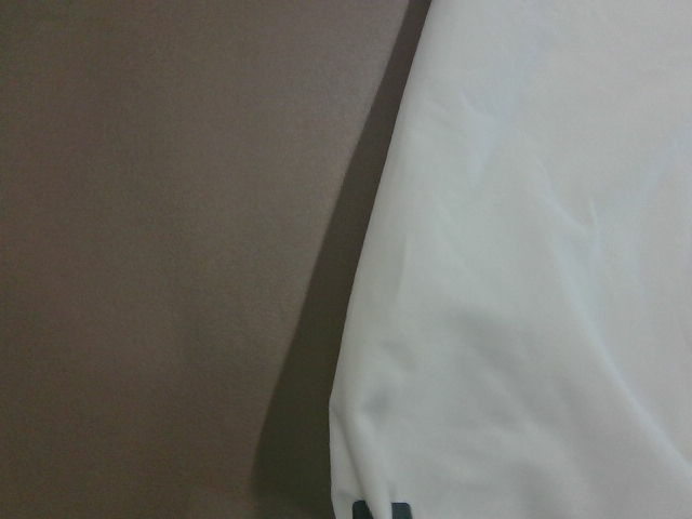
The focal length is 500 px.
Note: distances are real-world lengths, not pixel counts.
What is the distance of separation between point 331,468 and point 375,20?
167mm

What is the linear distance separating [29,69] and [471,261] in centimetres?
15.7

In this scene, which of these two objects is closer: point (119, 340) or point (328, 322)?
point (119, 340)

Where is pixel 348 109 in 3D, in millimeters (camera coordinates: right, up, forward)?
(1, 57, 186)

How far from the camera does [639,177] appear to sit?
0.25m

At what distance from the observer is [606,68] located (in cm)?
25.5

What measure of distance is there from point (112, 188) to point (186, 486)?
3.45 inches

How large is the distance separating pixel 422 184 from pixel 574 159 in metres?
0.09

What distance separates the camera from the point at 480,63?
0.699 feet

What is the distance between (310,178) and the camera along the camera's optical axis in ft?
0.57

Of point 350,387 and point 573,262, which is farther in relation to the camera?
point 573,262

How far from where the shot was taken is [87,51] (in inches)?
5.84

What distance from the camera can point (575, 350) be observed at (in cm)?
20.9

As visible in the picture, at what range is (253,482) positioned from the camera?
0.494 feet

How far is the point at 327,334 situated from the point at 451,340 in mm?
47

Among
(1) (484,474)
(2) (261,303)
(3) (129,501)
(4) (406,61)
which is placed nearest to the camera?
(3) (129,501)

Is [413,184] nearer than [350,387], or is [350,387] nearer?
[350,387]

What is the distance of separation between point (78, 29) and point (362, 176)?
10.0cm

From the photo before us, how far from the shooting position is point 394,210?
184mm

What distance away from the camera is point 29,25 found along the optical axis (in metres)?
0.14

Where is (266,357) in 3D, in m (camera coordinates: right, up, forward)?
(-0.025, -0.030, 0.158)

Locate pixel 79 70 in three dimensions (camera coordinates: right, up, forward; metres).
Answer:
(-0.078, 0.056, 0.147)

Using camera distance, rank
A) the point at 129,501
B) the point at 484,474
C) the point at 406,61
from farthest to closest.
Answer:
the point at 406,61
the point at 484,474
the point at 129,501
